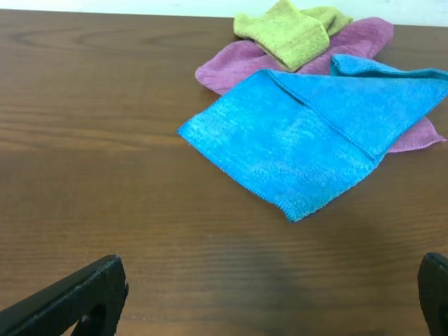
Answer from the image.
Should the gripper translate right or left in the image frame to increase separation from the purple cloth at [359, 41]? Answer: left
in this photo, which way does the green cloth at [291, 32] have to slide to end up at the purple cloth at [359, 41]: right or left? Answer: right
